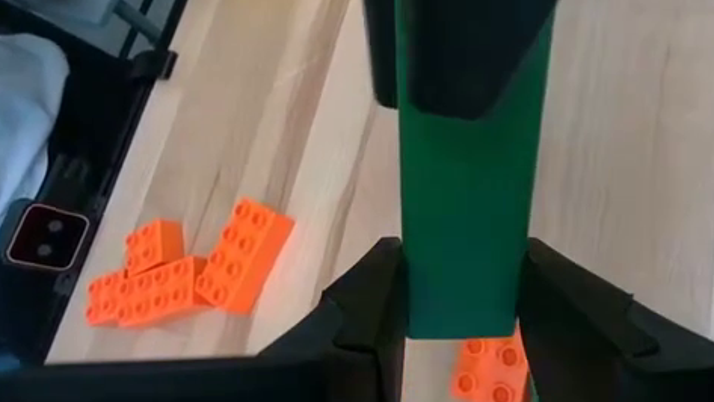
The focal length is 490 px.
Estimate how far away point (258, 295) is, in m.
0.30
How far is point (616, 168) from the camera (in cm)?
23.2
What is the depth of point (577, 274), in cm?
8.7
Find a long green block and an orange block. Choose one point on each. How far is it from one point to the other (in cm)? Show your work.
Long green block: pixel (467, 157), depth ≈ 8.6 cm
Orange block: pixel (255, 233), depth ≈ 28.8 cm
Difference in the image plane ≈ 11.1 cm
Depth difference = 28.8 − 8.6 = 20.2 cm
Distance = √(difference in the image plane² + depth difference²) = √(11.1² + 20.2²) = 23.0 cm
